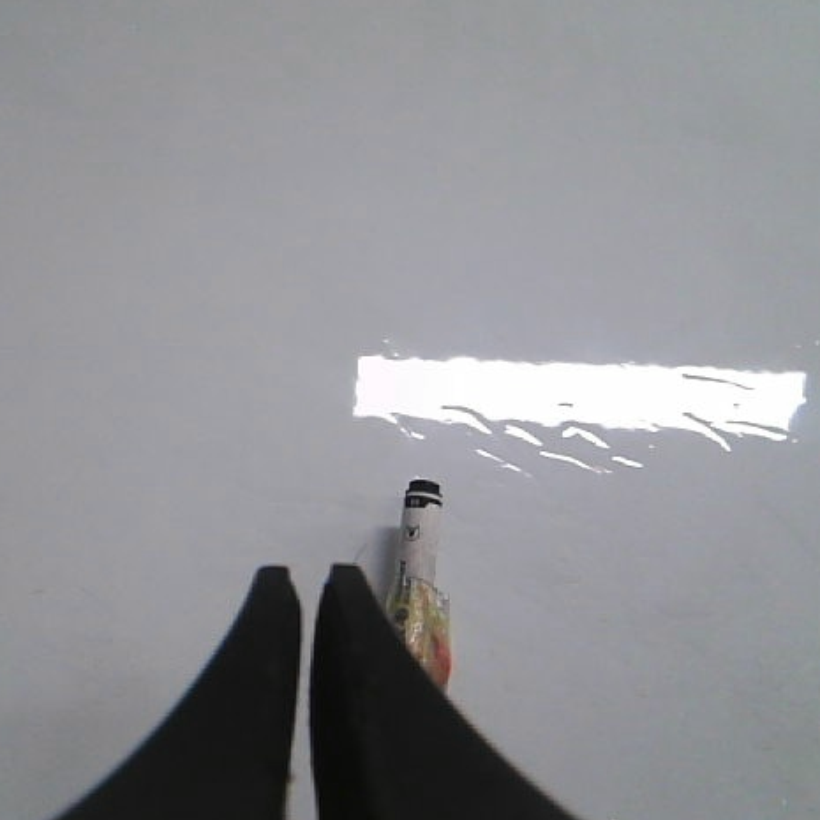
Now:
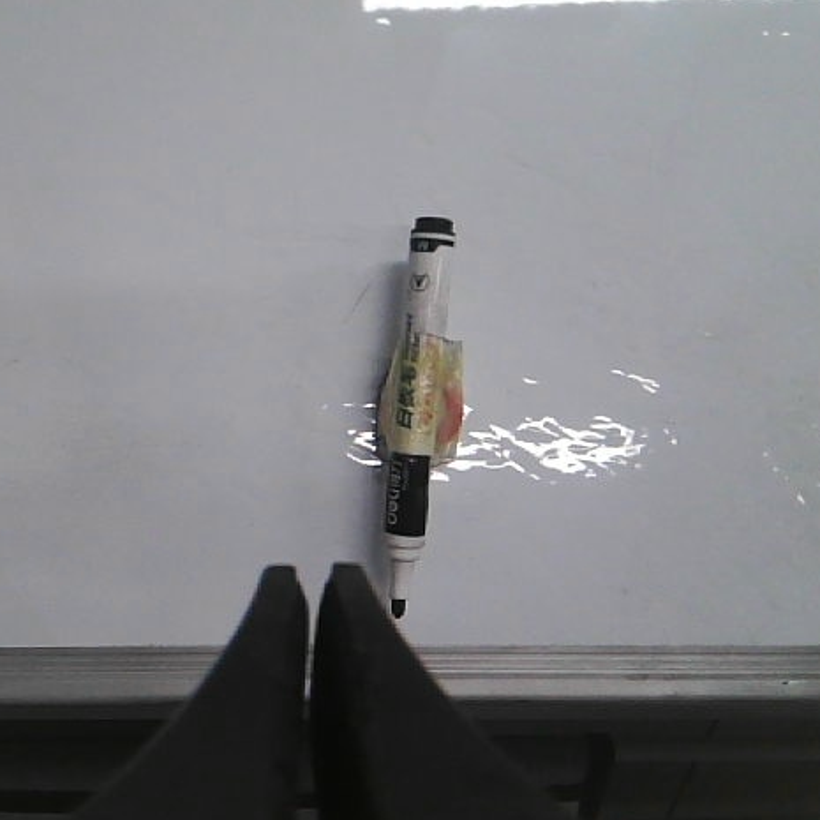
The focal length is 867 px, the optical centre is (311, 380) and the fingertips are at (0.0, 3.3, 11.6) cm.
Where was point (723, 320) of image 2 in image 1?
[680, 600]
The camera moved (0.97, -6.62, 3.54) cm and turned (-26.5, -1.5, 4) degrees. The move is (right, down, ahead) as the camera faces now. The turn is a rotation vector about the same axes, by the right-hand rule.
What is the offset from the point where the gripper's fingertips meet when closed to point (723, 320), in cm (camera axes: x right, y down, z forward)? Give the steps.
Match in image 1: (680, 600)
Lens distortion: small
With the camera's turn undone = (680, 600) rotated by (26.5, 1.5, -4) degrees = (707, 164)
Shift in y = 164 - 320 = -156 px
Pixels from centre = 164 - 380 = -216 px
Depth = (focal length * move down - pixels from centre * move ahead) / shift = (867 * (-6.62) - (-216) * 3.54) / (-156) = (-5739.54 - (-764.64)) / (-156) = -4974.9 / (-156) = 31.9 cm
Right of the camera: about 15.0 cm
Down from the camera: about -2.2 cm
From the fingertips = (right, down, depth) - fingertips = (15.0, -2.2, 31.9) - (0.0, 3.3, 11.6) = (15.0, -5.5, 20.3) cm
Would closing now pinch that exact spot? no
